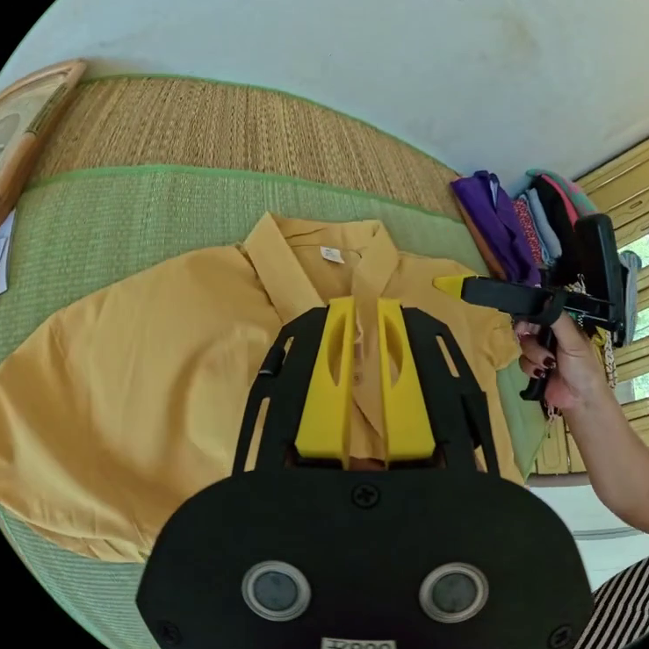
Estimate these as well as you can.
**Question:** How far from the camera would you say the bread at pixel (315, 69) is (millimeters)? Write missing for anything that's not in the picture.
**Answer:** missing

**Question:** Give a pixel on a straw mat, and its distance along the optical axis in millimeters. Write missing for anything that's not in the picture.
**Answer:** (231, 127), 321 millimeters

